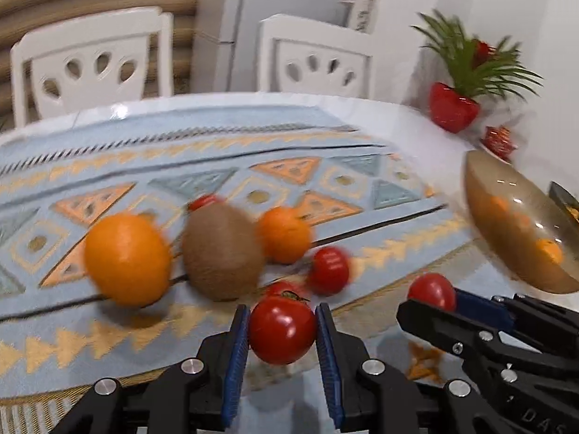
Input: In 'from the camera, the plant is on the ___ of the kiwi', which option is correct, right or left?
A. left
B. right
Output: B
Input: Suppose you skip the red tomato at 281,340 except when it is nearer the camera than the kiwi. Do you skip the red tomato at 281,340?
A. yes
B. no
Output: B
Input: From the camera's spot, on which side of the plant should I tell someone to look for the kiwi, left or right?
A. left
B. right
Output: A
